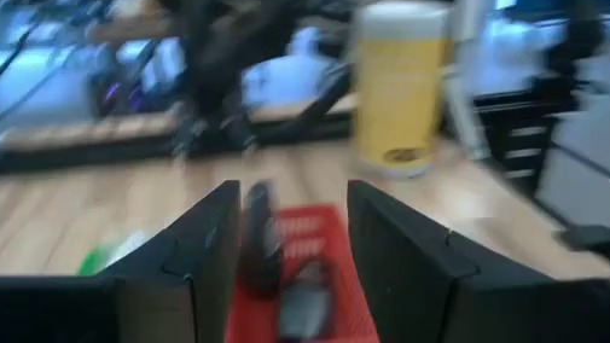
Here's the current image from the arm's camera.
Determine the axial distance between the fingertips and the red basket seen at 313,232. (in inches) roughly 9.2 in
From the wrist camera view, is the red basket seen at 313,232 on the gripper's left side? no
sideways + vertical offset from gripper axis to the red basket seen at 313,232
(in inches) 1.5 in right / 6.8 in down
